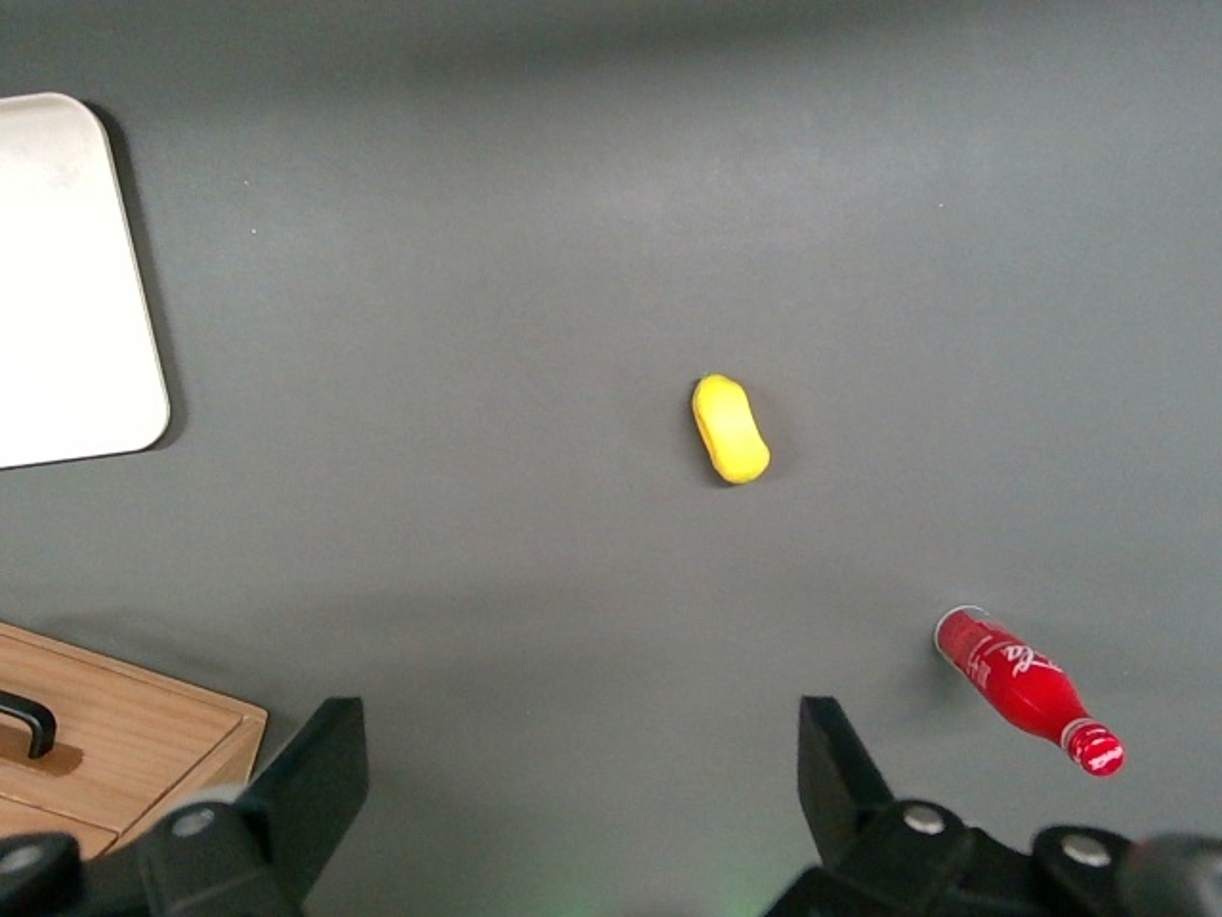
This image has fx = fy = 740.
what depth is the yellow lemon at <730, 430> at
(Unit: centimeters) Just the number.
54.1
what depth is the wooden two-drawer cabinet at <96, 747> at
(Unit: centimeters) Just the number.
50.4
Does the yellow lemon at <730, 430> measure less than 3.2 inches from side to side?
yes
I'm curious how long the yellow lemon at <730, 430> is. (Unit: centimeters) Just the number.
8.6
